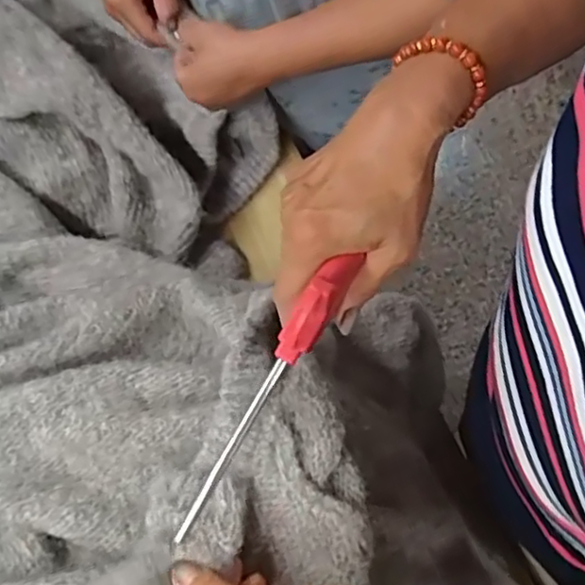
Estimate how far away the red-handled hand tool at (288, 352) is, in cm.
32.5
